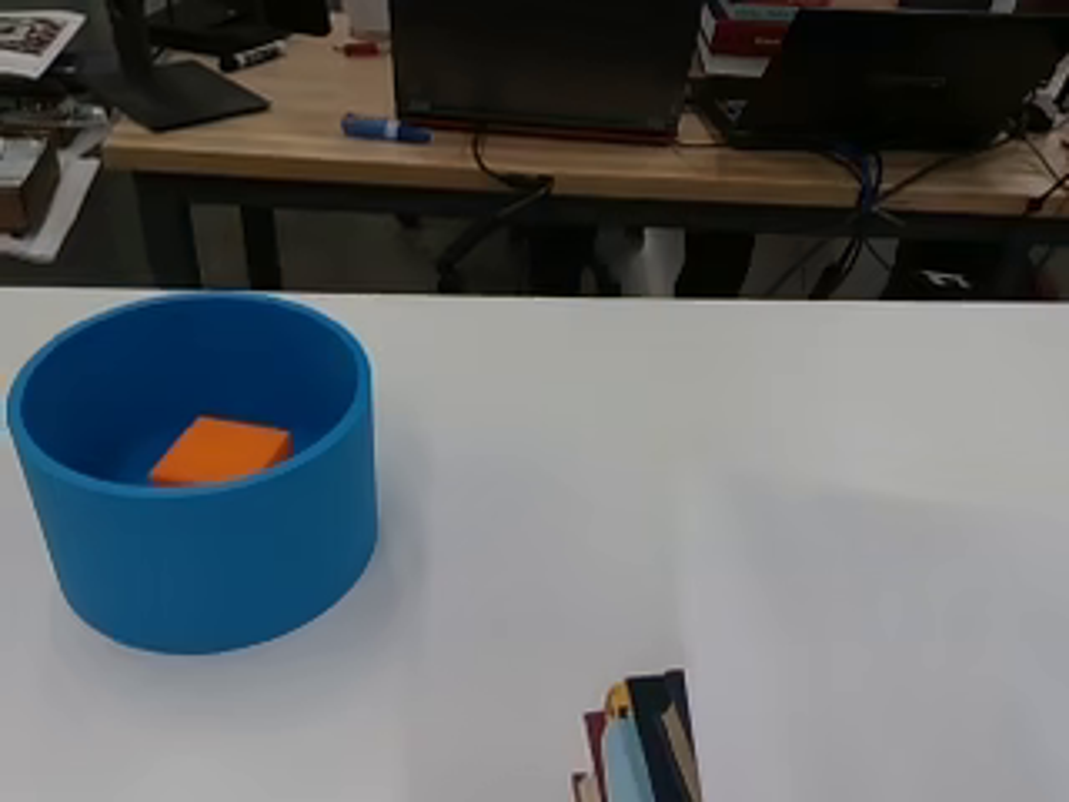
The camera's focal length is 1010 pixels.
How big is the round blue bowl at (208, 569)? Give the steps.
Real size ≈ 19.0 cm
Opposite edges: (175, 299), (225, 647)
Apparent size = sqrt((225 - 175)^2 + (647 - 299)^2) = 352 px
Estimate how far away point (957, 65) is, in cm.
121.6
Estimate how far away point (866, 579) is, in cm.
56.4
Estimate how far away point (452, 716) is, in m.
0.472
